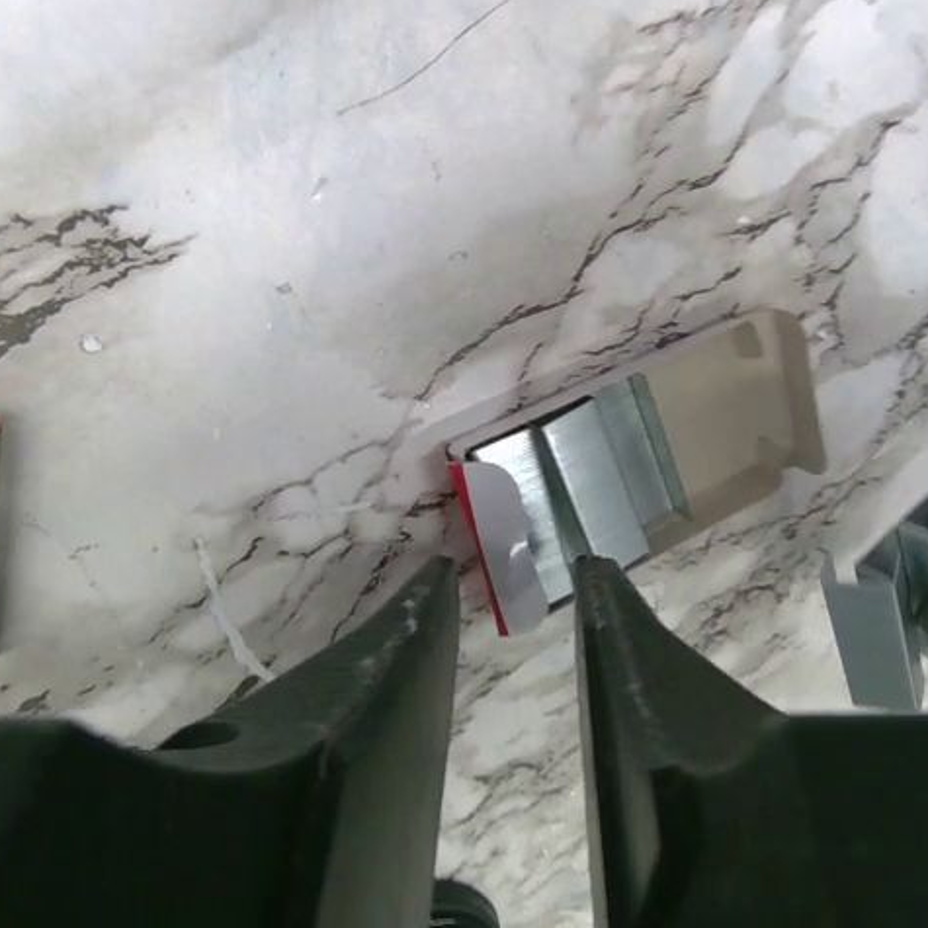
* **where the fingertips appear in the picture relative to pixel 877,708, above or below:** above
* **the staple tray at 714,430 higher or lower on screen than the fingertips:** higher
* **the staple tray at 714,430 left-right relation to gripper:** right
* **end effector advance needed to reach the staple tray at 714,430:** 4.0 centimetres
